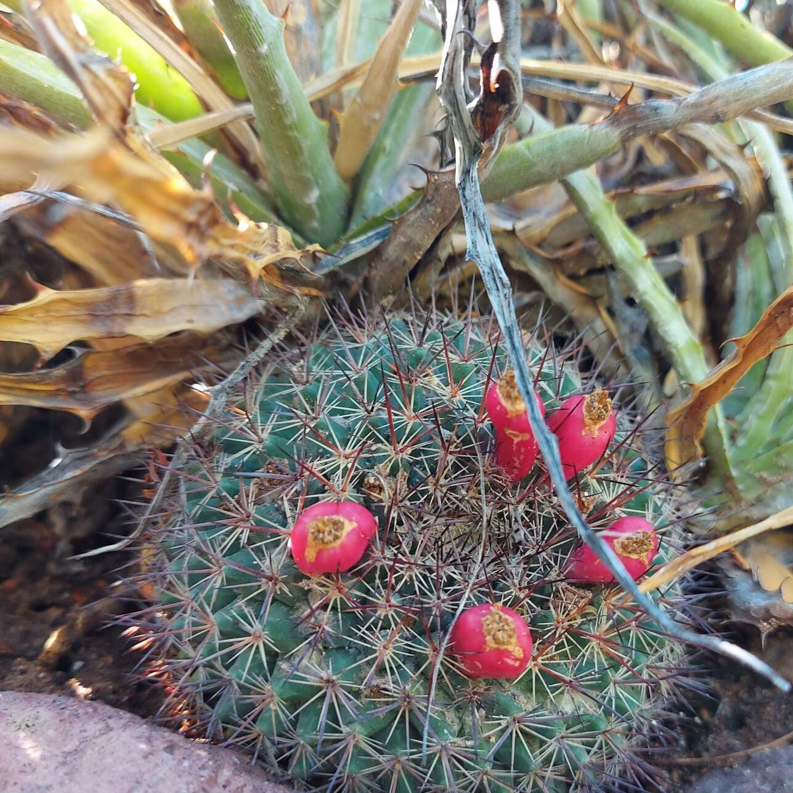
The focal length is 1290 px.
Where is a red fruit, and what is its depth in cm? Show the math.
Location: (511, 427)
Edge pixels: (505, 371), (520, 479)
Apparent size = √((520 - 505)² + (479 - 371)²) = 109 px
Real size ≈ 2.0 cm
Distance from the camera = focal length × real size / apparent size = 1290 × 2.0 / 109 = 23.7 cm
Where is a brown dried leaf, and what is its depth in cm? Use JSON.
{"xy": [387, 58], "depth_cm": 28.8}
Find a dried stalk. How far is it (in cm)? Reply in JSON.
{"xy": [491, 254], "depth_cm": 22.8}
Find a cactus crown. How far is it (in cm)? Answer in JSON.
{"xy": [405, 591], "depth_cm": 23.8}
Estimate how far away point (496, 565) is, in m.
0.240
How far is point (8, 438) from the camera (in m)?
0.323
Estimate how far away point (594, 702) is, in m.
0.246
